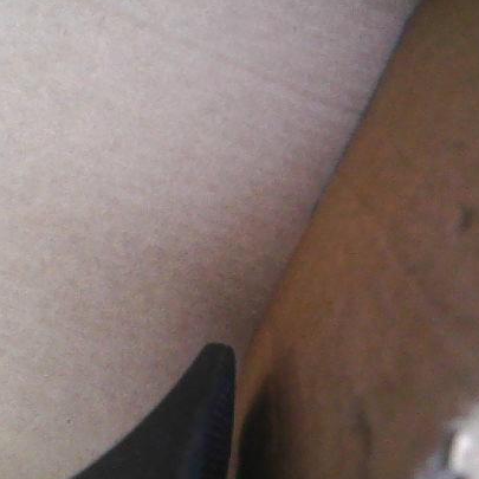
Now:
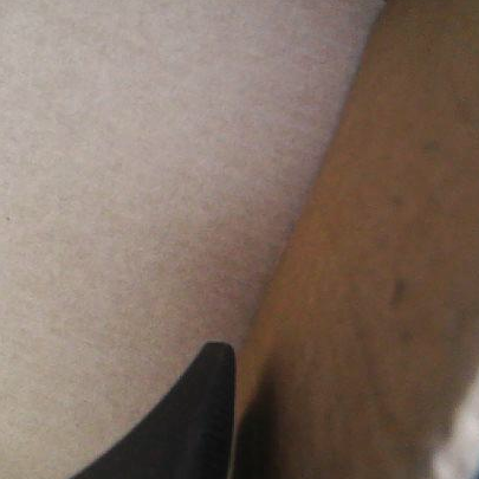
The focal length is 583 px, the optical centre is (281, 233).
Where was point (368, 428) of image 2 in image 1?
on the gripper
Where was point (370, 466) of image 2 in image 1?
on the gripper
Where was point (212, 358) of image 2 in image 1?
on the gripper
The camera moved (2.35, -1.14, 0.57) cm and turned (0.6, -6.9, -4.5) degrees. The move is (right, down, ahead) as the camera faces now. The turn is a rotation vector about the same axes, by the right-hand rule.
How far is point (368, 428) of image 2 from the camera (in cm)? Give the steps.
Same point in image 1: it moves with the camera, so can't triangulate
Estimated depth ≈ 6.1 cm
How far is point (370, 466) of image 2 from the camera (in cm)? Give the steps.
Same point in image 1: it moves with the camera, so can't triangulate
Estimated depth ≈ 5.8 cm
